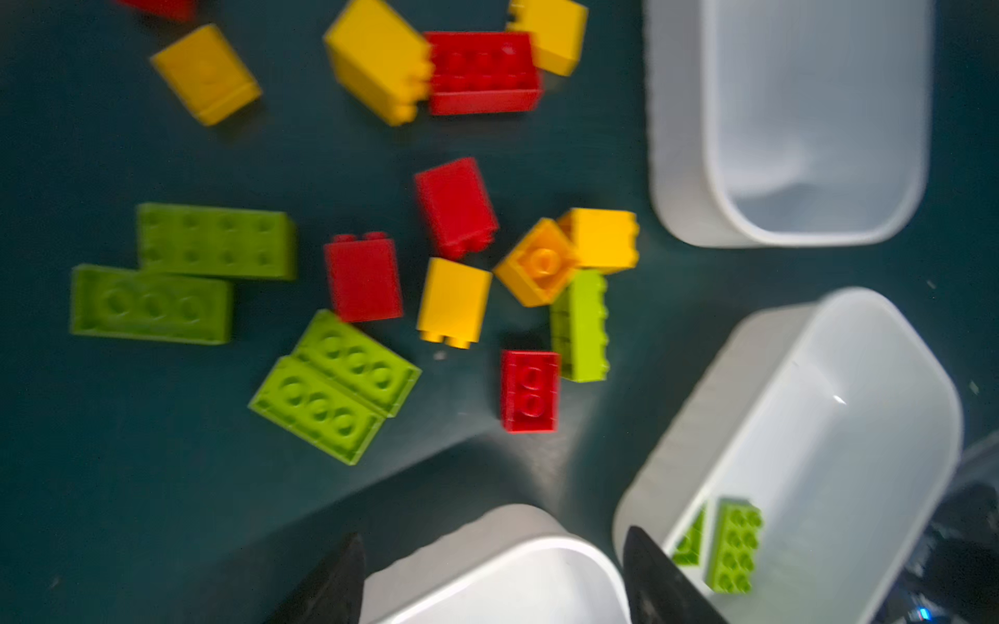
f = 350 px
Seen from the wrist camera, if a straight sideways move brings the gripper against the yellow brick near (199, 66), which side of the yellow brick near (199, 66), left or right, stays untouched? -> left
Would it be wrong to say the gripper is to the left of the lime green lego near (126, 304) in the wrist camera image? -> yes
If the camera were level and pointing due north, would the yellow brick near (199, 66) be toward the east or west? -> west
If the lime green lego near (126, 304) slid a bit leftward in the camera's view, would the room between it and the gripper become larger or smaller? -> larger
